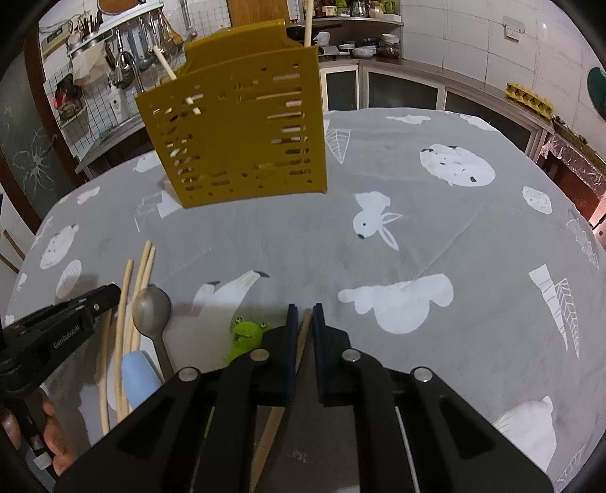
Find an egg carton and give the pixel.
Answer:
(528, 96)

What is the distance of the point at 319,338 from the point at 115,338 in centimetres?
16.9

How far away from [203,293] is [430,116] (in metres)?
0.42

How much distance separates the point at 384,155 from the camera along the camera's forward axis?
0.24 m

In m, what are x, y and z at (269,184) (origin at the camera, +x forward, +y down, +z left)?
(0.206, -0.059, 0.031)

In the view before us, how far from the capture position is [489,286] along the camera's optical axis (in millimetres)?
131

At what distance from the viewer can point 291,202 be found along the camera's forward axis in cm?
20.6

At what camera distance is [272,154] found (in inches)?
7.22

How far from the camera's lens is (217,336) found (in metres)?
0.13

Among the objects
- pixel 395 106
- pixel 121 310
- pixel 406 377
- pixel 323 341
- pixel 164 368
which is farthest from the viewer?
pixel 395 106

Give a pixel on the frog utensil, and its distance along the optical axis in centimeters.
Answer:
[246,334], 12.2 centimeters

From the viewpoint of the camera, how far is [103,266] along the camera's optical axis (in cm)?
18.3

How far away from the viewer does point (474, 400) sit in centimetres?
8.7

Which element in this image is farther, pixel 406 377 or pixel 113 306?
pixel 113 306

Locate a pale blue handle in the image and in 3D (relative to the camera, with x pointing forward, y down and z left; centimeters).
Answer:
(138,375), at (10.7, 8.2, 10.8)

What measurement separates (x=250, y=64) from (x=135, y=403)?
0.794ft

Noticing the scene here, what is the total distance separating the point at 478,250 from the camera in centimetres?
15.1

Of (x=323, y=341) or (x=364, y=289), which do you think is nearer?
(x=323, y=341)

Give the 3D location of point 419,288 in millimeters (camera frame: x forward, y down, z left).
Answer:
(140, 26, -77)

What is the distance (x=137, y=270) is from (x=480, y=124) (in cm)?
58.4
